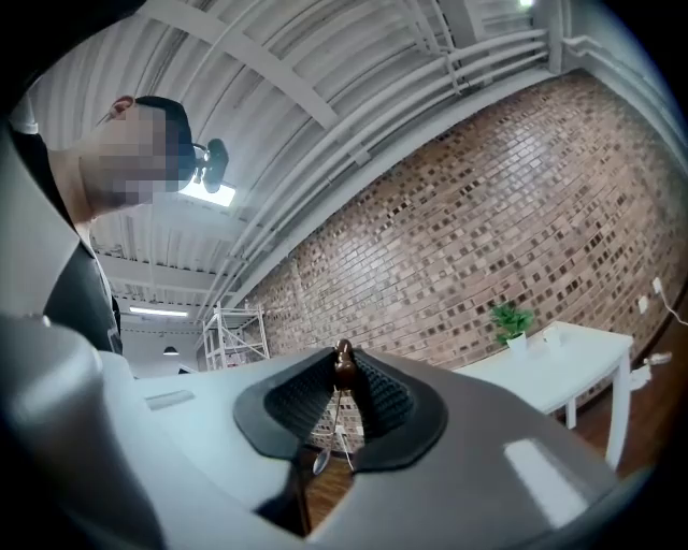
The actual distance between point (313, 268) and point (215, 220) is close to 4.7 ft.
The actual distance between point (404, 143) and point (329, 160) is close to 2.4 ft.
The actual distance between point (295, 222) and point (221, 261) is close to 5.9 ft.
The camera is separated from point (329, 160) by 4.0 ft.
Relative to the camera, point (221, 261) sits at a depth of 8.6 ft.
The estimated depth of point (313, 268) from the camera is 5.5 ft.
